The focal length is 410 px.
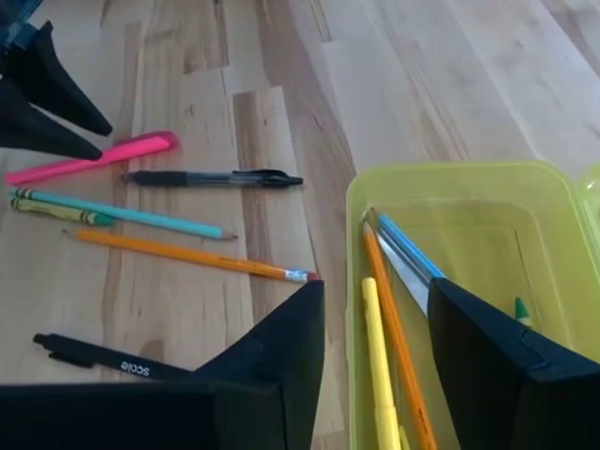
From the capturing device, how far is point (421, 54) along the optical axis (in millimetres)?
360

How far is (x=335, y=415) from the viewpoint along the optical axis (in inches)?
8.74

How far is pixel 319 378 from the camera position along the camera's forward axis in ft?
0.299

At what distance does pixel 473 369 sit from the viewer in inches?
2.84

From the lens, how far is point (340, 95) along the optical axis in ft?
1.134

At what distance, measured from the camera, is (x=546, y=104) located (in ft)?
1.026

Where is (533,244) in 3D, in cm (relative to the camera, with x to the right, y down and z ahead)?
(15.3, 1.3, 25.2)

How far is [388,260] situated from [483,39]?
0.246 meters

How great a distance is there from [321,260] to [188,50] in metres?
0.262

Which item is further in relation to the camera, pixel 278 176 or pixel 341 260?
pixel 278 176

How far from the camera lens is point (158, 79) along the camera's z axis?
0.385 metres

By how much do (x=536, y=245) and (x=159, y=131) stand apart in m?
0.295

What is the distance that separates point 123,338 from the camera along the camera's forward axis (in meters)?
0.262

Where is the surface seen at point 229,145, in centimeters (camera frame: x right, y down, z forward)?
(-5.6, -6.4, 33.3)

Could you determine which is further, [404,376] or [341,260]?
[341,260]

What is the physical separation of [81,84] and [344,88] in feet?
0.804

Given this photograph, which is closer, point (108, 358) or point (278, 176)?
point (108, 358)

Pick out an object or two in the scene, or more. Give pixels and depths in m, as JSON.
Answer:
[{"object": "orange pencil", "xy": [401, 341], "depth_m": 0.231}]
